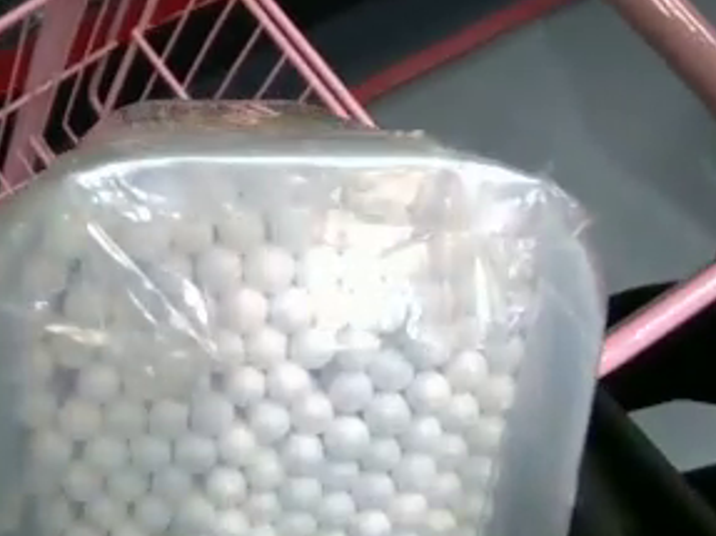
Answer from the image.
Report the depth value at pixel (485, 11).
Roughly 5.1 feet.
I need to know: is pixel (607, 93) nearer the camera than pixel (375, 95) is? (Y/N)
N.
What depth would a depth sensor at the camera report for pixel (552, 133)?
Roughly 5.5 feet.
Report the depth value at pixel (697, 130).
Roughly 5.9 feet.
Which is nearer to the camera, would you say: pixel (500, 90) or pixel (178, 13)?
Pixel (178, 13).
